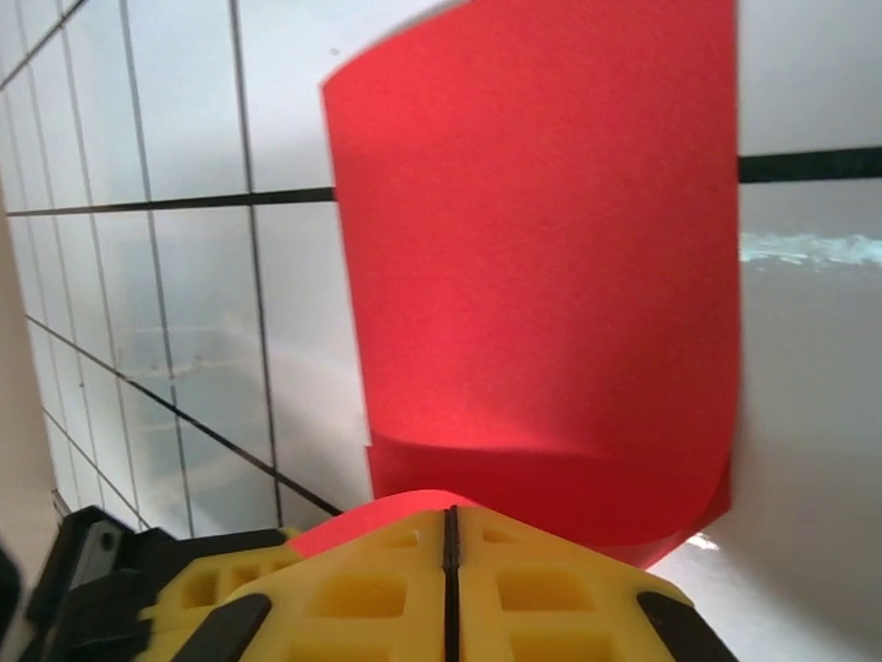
end effector to the red paper sheet located at (534, 152) axial = 3.9 centimetres
the red paper sheet located at (534, 152) sideways distance from gripper = Right: 1.5 centimetres
